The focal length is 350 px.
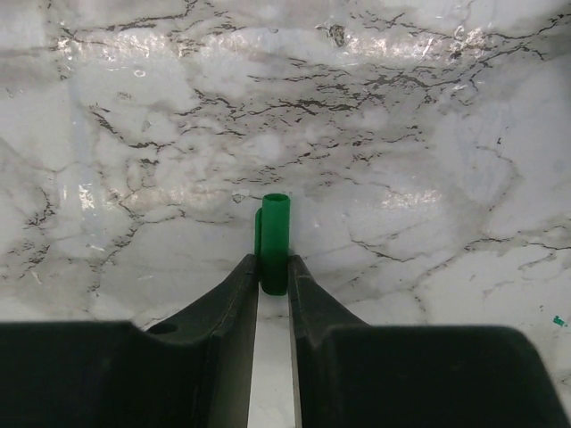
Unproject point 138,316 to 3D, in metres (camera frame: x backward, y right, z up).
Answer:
(-0.164, -0.071, -0.047)

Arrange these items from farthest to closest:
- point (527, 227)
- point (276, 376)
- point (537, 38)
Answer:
point (276, 376), point (527, 227), point (537, 38)

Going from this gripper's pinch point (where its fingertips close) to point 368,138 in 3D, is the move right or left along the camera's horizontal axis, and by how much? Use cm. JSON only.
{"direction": "right", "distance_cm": 3.7}

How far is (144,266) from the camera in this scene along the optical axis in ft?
0.506

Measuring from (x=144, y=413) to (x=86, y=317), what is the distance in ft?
0.487

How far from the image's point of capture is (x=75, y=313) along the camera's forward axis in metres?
0.164

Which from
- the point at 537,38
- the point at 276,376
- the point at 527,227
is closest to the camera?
the point at 537,38

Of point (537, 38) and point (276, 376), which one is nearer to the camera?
point (537, 38)

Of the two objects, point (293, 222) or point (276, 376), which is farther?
point (276, 376)

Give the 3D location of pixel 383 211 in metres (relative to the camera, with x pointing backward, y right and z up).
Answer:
(-0.143, 0.039, 0.003)

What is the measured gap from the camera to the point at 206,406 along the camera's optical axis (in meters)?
0.063

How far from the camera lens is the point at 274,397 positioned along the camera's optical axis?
0.599 ft

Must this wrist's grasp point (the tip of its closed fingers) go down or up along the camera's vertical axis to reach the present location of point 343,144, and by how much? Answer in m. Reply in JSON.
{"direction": "up", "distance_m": 0.047}

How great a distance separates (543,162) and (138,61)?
15.7cm

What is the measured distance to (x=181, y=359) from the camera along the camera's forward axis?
1.81 inches

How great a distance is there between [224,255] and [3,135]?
0.097 m

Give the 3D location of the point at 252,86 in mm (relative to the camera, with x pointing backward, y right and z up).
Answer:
(-126, -13, 48)

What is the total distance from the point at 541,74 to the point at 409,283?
0.094m

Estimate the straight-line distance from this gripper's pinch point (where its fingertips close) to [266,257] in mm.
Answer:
6

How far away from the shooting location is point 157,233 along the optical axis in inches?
5.83

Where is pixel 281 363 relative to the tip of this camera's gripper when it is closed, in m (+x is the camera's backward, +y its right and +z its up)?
(-0.025, 0.003, -0.054)

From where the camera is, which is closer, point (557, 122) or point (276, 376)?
point (557, 122)

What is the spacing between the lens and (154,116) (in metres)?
0.130

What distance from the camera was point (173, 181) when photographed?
13.9cm

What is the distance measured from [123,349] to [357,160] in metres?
0.115

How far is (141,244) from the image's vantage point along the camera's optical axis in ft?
0.493

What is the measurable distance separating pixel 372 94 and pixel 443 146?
0.035 metres
